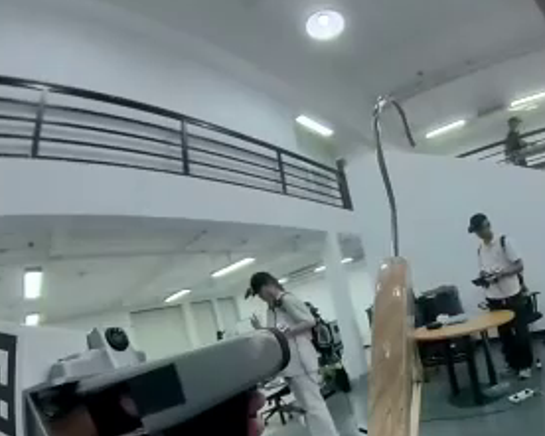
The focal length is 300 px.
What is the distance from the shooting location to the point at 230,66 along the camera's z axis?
529.3 centimetres

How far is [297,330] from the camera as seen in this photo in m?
2.425

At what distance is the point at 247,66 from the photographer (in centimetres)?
542.2

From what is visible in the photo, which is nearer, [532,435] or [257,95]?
[532,435]

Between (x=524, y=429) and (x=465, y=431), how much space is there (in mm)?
487

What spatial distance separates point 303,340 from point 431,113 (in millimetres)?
8219

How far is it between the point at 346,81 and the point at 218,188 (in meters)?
4.748

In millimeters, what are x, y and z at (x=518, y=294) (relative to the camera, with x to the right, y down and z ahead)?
(2407, 674, 2222)

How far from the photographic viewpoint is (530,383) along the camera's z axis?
1.830 metres

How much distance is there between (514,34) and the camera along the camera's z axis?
4926mm

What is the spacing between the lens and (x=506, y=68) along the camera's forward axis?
232.35 inches

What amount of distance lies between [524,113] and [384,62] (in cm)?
505.2

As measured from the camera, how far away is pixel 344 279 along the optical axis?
4.824 metres

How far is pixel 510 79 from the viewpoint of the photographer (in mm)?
6214

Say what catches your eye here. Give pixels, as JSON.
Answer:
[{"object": "wire hook", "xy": [386, 166]}]

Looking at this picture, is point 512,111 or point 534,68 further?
point 512,111

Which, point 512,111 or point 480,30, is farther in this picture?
point 512,111

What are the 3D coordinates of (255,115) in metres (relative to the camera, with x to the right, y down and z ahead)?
(-0.347, -1.825, 5.660)
